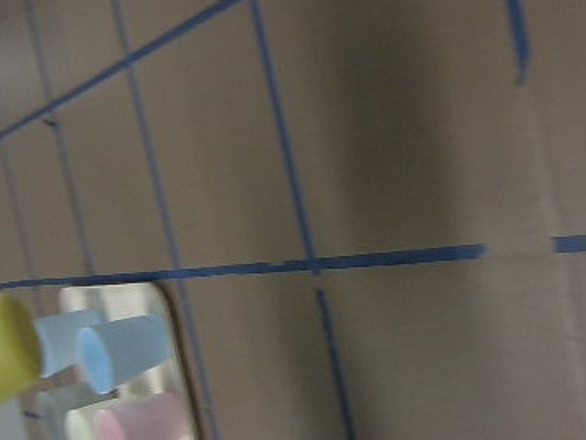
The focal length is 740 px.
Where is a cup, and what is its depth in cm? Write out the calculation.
Position in the image: (117, 351)
Edges: (79, 364), (169, 341)
Span in pixels = √((169 − 79)² + (364 − 341)²) = 93 px
Actual span ≈ 10.7 cm
Distance from the camera = focal length × actual span ÷ span in pixels = 740 × 10.7 ÷ 93 = 85.1 cm
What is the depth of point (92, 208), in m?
0.955
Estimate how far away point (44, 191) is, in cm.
106.7
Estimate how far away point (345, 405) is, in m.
0.642
